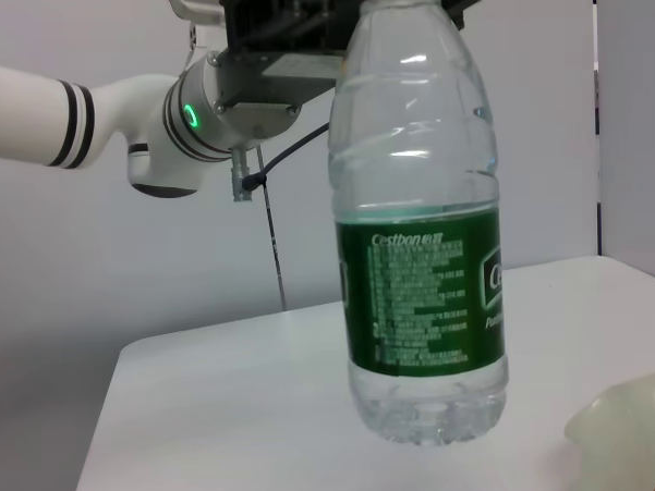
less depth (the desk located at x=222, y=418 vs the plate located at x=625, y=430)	the plate
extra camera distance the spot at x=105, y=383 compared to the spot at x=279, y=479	311 millimeters
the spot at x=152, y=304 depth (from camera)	770 millimeters
